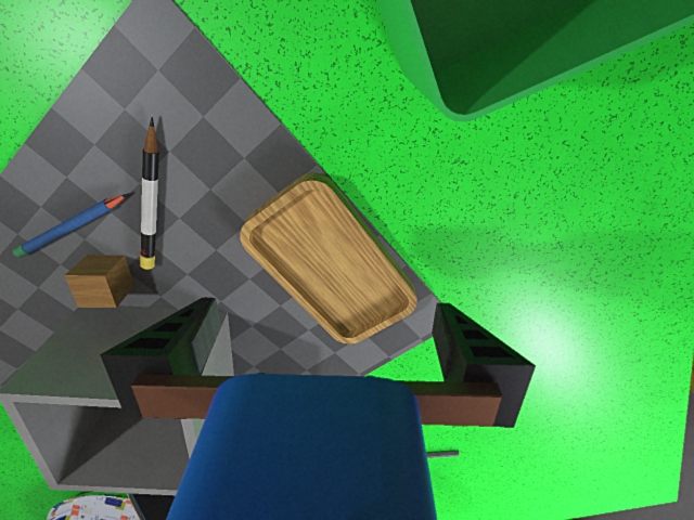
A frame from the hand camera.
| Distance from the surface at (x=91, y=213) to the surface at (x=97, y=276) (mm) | 41 millimetres |
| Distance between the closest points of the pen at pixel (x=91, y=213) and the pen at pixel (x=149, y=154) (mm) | 9 millimetres |
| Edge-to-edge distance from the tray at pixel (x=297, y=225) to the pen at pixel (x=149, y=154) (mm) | 57 millimetres |
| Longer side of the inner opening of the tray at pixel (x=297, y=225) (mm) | 115 millimetres |
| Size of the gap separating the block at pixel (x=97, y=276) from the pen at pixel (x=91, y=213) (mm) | 20 millimetres |
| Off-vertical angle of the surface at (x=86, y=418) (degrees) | 0° |
